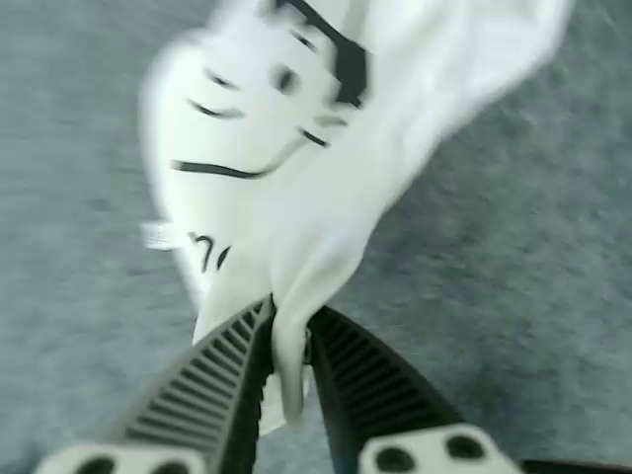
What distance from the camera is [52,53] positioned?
0.922 feet

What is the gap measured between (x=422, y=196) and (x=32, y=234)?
0.253 meters

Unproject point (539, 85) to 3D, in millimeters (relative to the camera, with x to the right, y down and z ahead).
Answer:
(110, -74, 218)

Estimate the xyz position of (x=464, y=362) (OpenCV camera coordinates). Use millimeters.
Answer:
(79, 66, 236)

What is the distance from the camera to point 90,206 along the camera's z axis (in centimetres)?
28.4

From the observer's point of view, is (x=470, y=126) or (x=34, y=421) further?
(x=34, y=421)

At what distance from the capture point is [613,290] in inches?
8.55

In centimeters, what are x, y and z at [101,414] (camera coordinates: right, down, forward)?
(-13.9, 11.5, 29.3)

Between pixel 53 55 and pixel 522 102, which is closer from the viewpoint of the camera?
pixel 522 102

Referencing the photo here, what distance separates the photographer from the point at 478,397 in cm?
23.5

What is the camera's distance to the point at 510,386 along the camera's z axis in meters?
0.231

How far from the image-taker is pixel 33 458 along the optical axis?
1.018 ft

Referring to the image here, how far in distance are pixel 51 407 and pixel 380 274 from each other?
242mm

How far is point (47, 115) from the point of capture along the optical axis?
0.286 m

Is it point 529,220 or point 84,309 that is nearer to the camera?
point 529,220

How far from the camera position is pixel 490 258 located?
229 millimetres

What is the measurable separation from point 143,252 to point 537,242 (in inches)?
8.83

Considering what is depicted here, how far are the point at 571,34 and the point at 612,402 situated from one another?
0.180 metres

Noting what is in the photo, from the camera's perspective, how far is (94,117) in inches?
10.95

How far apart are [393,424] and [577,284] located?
179 mm

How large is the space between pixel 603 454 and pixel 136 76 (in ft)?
1.075
